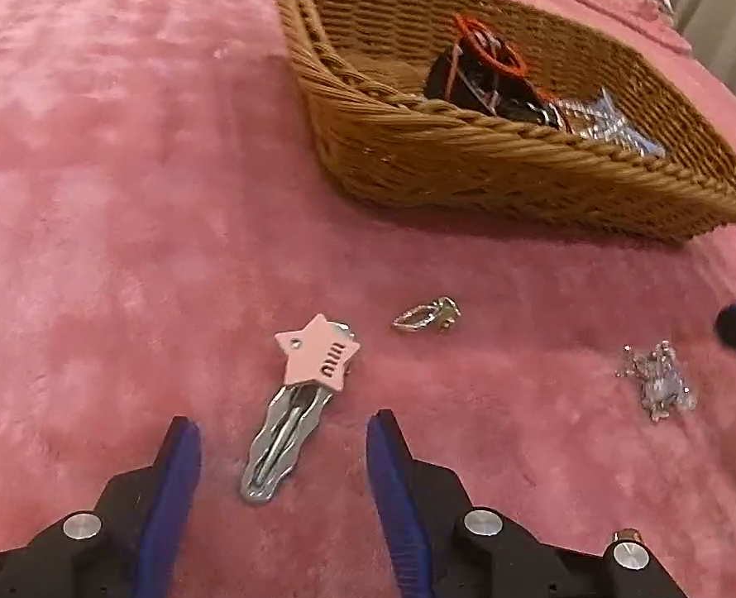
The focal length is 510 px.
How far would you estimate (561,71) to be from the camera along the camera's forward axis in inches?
13.02

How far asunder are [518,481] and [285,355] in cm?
8.0

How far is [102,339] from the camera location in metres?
0.130

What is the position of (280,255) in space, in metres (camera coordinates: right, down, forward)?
(-0.029, -0.015, 0.170)

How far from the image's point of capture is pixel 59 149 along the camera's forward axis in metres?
0.172

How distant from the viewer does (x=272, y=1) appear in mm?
335

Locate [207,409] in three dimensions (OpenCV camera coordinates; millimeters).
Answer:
(-42, 29, 128)

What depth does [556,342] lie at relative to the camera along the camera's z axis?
0.612 feet

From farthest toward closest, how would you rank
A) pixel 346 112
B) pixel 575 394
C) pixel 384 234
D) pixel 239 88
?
pixel 239 88 → pixel 384 234 → pixel 575 394 → pixel 346 112

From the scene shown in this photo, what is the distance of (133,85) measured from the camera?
0.214 meters

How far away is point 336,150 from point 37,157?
0.120m

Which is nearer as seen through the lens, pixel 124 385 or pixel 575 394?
pixel 124 385

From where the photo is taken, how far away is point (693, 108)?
28.8cm

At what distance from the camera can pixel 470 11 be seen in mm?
289

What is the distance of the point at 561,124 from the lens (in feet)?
0.755

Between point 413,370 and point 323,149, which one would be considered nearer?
point 413,370

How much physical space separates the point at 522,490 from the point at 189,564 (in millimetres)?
96

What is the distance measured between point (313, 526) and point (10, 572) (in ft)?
0.243

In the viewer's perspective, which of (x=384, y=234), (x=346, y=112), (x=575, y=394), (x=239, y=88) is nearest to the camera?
(x=346, y=112)

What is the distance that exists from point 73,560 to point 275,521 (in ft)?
0.197

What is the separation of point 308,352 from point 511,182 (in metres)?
0.110

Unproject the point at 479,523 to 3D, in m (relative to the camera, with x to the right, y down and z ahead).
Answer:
(0.020, 0.038, 0.081)

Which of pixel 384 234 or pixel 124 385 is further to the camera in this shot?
pixel 384 234
